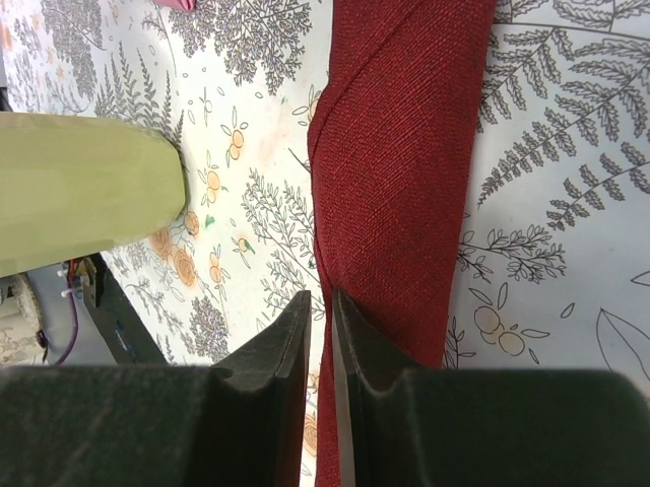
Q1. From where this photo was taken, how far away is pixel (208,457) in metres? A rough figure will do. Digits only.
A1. 0.04

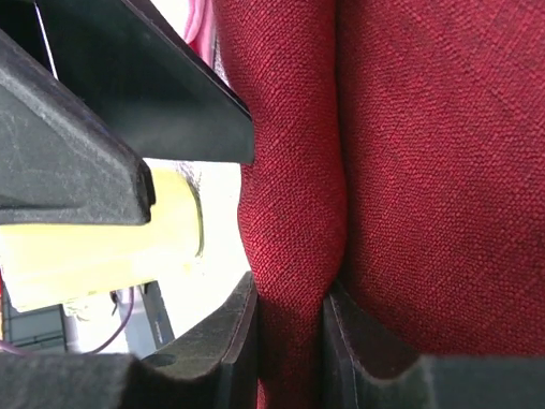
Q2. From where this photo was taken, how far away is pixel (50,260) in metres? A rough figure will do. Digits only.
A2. 0.23

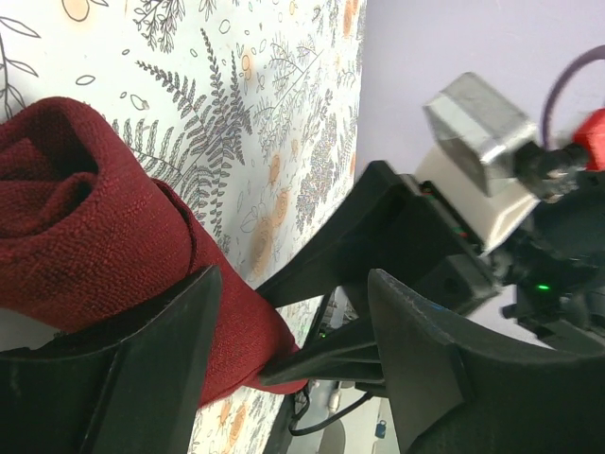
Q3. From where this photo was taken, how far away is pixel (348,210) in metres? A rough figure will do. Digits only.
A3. 0.21

